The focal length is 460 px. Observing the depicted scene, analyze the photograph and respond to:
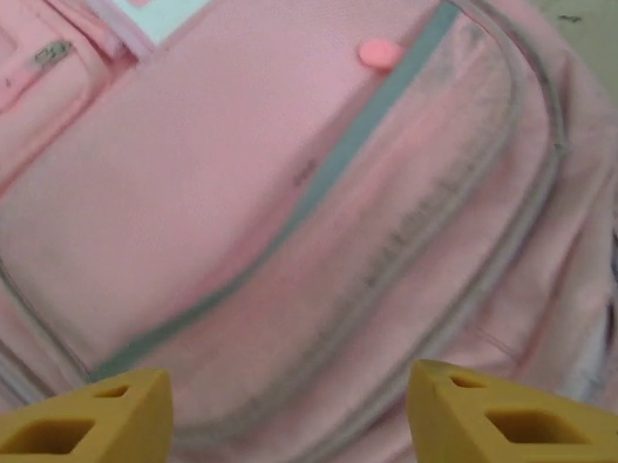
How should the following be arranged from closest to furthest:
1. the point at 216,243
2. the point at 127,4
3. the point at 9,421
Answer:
1. the point at 9,421
2. the point at 216,243
3. the point at 127,4

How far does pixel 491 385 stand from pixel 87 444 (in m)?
0.065

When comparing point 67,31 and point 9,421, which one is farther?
point 67,31

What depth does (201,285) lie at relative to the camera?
180 mm

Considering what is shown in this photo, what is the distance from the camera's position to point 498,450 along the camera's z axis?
0.206 ft

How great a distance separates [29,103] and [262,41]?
117 millimetres

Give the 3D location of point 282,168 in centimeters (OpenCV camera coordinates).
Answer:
(-1.2, -2.7, 19.2)

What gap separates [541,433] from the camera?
75 millimetres

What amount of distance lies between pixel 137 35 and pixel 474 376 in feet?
0.719

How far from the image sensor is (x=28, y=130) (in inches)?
8.18

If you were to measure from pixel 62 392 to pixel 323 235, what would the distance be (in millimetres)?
117

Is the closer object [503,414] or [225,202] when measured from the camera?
[503,414]

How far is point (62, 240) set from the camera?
18.9 centimetres

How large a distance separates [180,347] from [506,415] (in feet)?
0.423

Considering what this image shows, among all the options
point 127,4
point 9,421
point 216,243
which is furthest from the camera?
point 127,4

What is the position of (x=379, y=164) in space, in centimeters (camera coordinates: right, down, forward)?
(2.9, -2.8, 18.9)

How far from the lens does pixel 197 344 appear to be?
174 mm

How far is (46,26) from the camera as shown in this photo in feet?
0.760

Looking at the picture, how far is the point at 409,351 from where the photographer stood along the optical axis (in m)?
0.175

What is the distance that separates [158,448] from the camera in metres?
0.087

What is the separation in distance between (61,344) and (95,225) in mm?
50

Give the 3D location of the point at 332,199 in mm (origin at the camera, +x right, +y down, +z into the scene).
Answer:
(9, -13, 185)

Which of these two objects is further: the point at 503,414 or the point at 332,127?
the point at 332,127
